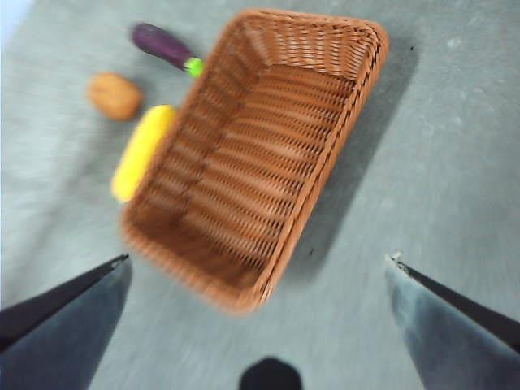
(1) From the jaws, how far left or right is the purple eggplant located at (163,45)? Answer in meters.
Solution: left: 0.136 m
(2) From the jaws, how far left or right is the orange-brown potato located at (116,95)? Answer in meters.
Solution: left: 0.194 m
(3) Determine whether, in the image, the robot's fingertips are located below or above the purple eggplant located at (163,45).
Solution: below
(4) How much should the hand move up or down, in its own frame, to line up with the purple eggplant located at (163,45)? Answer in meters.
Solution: up: 0.079 m
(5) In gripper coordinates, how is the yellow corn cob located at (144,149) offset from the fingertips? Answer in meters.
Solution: left: 0.145 m, down: 0.037 m and forward: 0.313 m
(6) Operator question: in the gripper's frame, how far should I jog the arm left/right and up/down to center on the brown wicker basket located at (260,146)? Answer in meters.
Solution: left: 0.006 m and down: 0.028 m
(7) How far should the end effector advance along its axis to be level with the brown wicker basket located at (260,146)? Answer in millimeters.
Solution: 291 mm
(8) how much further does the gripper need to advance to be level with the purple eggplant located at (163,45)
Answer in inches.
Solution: 16.3 in
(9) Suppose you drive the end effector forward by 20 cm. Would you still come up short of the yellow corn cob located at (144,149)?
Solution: yes
